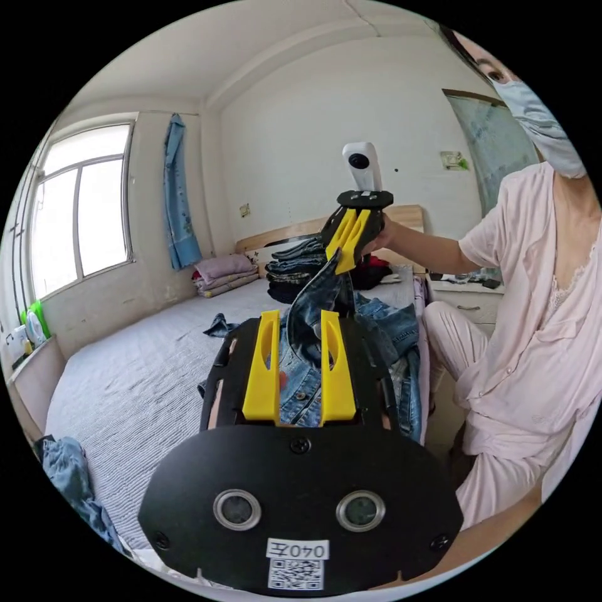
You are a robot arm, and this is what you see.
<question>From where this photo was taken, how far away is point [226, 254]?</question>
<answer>2.31 metres</answer>
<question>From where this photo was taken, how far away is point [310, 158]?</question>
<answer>1.43 metres</answer>
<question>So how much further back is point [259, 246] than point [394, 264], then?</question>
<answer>0.80 metres</answer>
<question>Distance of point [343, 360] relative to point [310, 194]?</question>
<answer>1.89 metres</answer>
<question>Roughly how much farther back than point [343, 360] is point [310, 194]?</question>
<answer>1.50 metres</answer>
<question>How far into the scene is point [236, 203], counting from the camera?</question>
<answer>2.10 metres</answer>
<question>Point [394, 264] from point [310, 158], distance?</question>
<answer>1.34 metres</answer>
